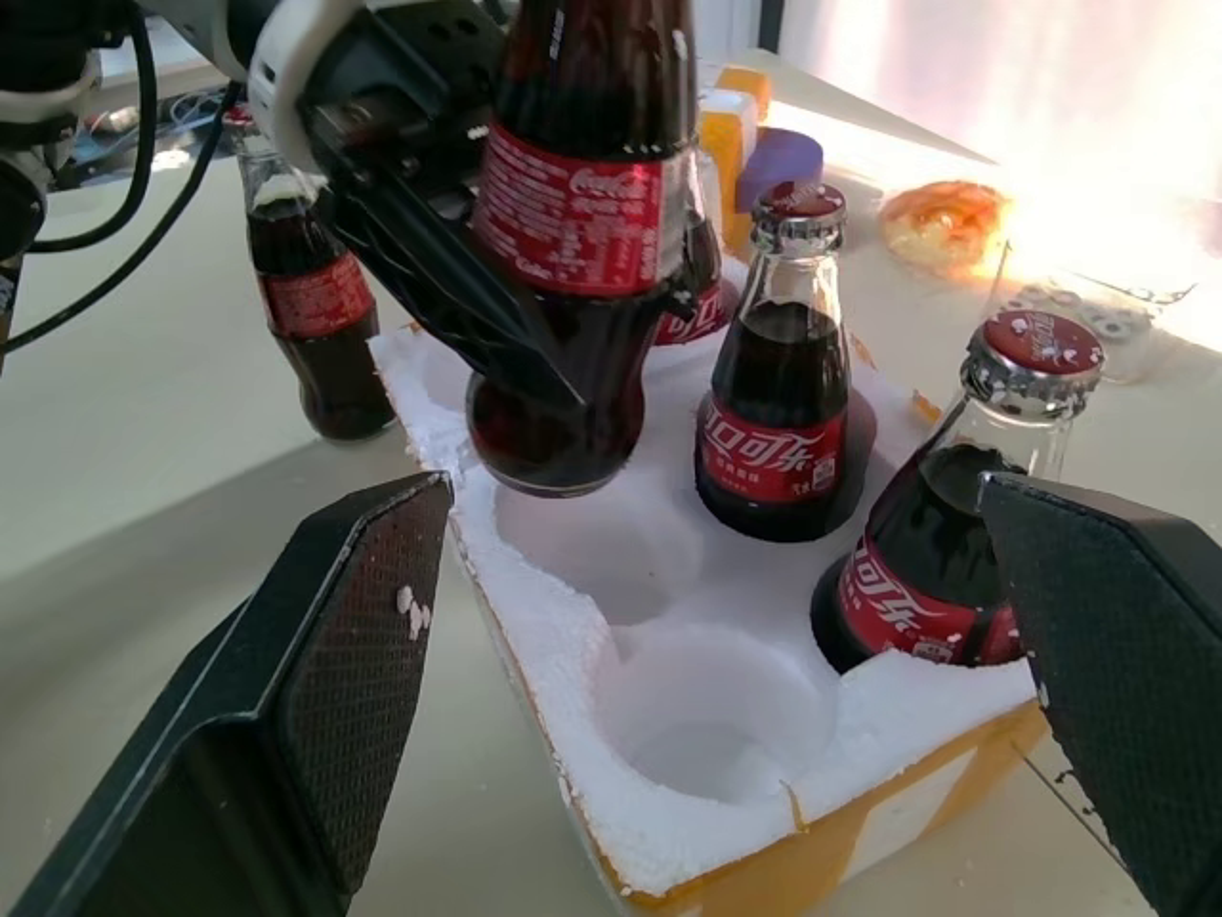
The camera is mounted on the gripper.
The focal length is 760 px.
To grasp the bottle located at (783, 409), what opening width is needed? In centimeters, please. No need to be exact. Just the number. 4
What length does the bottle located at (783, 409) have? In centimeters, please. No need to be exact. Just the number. 12
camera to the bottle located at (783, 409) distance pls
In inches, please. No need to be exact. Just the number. 10
